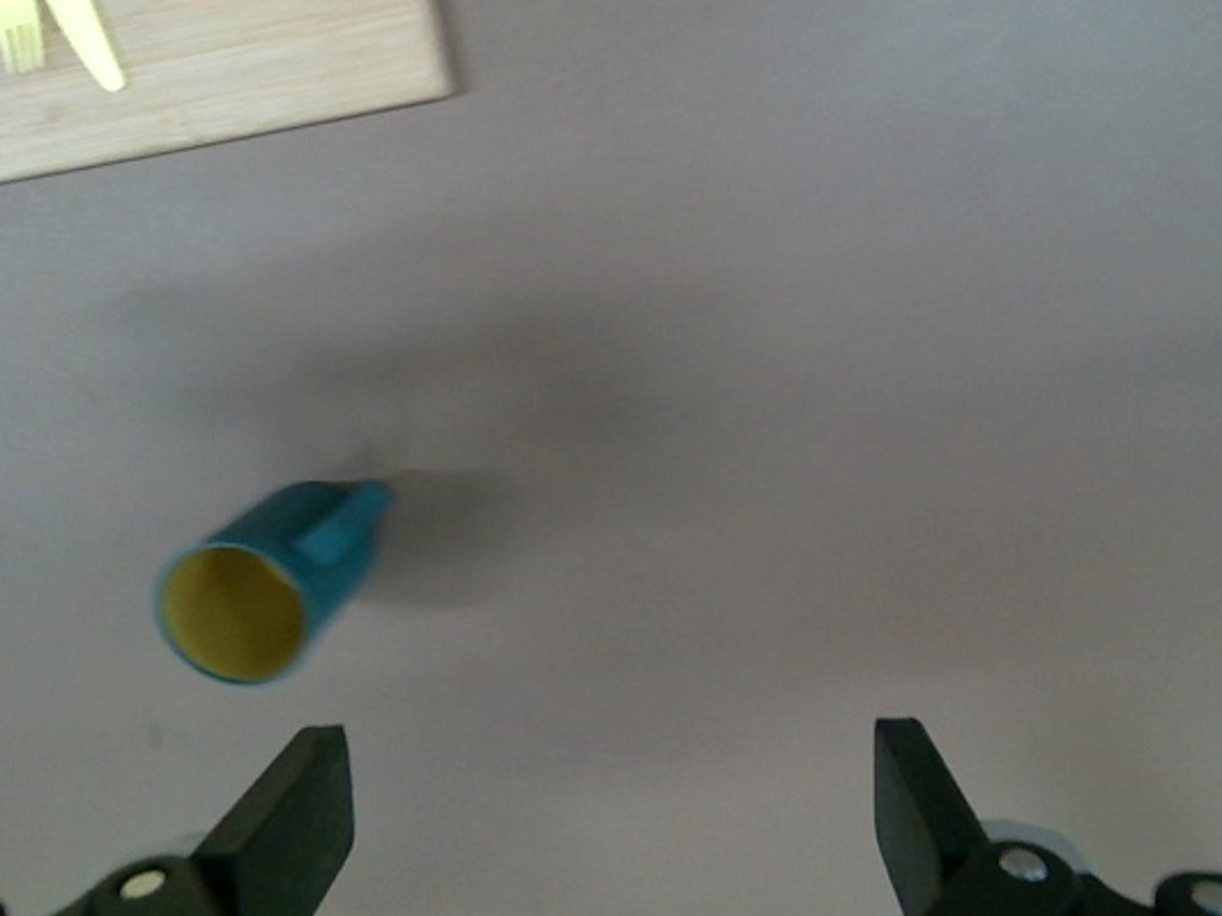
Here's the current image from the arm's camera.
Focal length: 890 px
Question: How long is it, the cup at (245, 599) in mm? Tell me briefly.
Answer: The estimated length of the cup at (245, 599) is 130 mm.

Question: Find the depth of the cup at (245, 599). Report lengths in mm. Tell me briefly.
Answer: The cup at (245, 599) has a depth from the camera of 480 mm.

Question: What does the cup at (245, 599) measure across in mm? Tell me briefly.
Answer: The width of the cup at (245, 599) is 73 mm.

